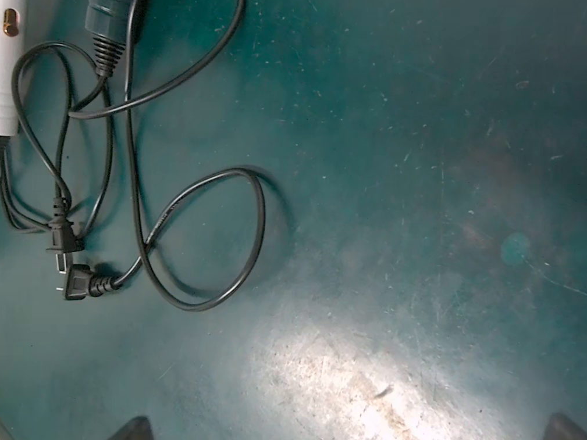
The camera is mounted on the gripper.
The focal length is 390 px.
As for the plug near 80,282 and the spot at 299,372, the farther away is the plug near 80,282.
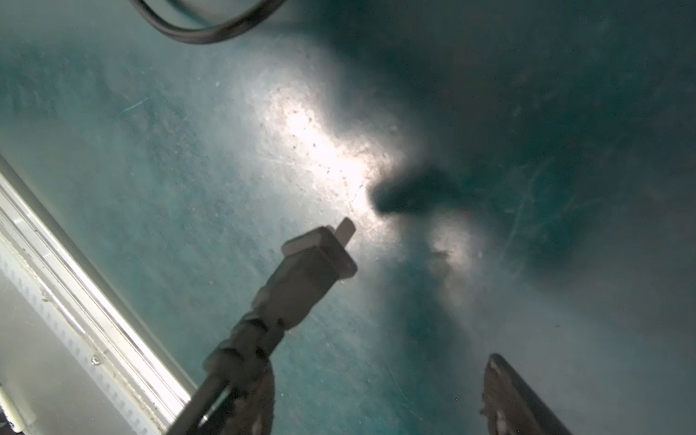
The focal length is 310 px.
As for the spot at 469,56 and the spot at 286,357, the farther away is the spot at 286,357.
